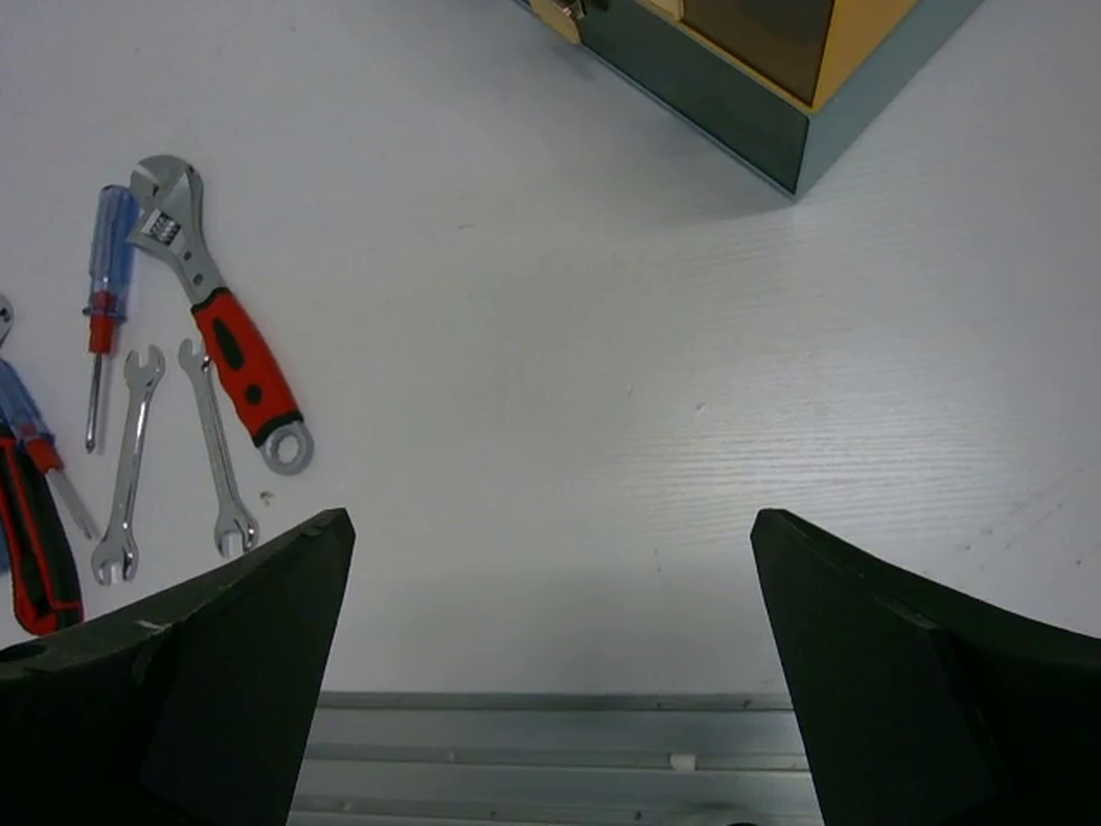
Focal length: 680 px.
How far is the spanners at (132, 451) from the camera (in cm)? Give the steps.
Actual size ~ 15.5 cm
Edge pixels: (110, 584), (150, 348)
Apparent size = sqrt((150 - 110)**2 + (584 - 348)**2) = 239 px
Depth = focal length * actual size / apparent size = 680 * 15.5 / 239 = 44.1 cm
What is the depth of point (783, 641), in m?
0.131
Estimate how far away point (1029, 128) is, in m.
0.336
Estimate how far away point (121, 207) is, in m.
0.461
